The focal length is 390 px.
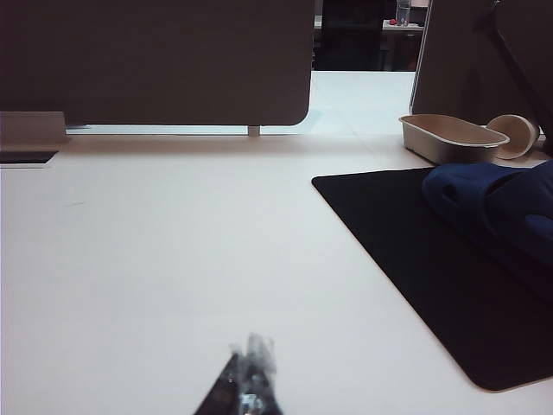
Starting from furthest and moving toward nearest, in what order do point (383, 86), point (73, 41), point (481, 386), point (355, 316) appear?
1. point (383, 86)
2. point (73, 41)
3. point (355, 316)
4. point (481, 386)

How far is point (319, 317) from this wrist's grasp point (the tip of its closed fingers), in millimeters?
242

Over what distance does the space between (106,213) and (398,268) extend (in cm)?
34.2

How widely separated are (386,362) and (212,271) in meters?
0.18

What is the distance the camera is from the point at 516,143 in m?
0.68

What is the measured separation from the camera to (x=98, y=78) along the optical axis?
670 millimetres

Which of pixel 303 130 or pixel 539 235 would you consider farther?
pixel 303 130

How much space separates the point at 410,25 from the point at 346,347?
420.3cm

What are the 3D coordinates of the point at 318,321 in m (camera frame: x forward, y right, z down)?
(0.325, 0.030, 0.095)

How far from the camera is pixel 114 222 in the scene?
45.5 centimetres

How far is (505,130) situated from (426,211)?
1.037ft

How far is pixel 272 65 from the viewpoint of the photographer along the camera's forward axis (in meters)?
0.69

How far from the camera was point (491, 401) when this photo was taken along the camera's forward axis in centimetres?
26.3

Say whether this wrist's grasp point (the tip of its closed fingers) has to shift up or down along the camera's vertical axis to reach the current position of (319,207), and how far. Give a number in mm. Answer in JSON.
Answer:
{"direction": "up", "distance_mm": 36}

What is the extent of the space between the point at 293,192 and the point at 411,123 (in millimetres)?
320

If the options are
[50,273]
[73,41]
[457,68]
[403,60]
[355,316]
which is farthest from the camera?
[403,60]

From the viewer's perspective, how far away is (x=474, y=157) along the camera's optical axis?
0.60 metres

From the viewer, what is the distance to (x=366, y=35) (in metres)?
3.46

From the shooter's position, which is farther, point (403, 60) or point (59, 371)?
point (403, 60)

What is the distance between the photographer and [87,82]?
0.67 meters

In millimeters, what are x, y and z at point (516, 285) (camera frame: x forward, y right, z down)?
(368, 219, 74)

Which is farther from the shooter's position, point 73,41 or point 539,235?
point 73,41

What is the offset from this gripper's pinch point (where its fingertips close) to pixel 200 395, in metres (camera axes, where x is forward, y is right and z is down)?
(0.165, -0.044, 0.088)

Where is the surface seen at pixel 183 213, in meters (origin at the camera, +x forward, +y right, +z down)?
(0.479, -0.119, 0.009)

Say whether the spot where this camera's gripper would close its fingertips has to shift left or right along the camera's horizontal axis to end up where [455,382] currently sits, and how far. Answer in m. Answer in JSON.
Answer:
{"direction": "right", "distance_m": 0.131}

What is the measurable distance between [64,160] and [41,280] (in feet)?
1.04

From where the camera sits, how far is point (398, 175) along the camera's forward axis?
60.2cm
